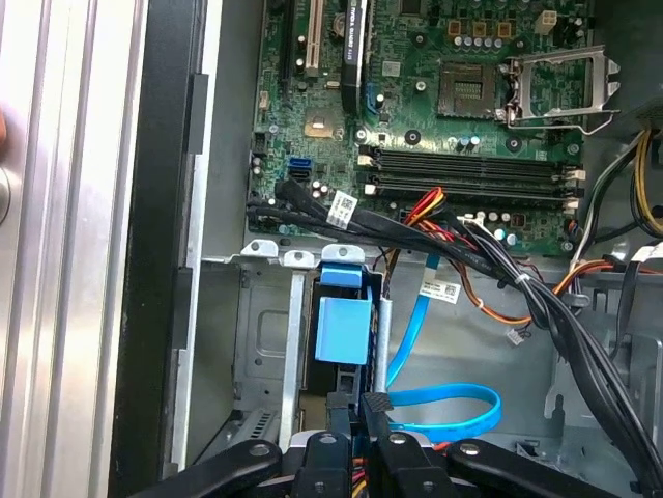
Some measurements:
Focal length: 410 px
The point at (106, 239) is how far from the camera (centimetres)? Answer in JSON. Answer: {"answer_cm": 34.3}
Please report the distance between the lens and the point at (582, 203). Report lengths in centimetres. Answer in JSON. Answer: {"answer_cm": 30.8}
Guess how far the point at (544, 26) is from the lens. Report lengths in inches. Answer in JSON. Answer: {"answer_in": 11.7}
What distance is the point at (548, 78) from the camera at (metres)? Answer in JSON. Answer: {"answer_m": 0.305}
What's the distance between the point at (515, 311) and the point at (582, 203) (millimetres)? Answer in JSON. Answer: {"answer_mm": 96}
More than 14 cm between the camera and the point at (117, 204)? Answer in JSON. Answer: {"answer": true}
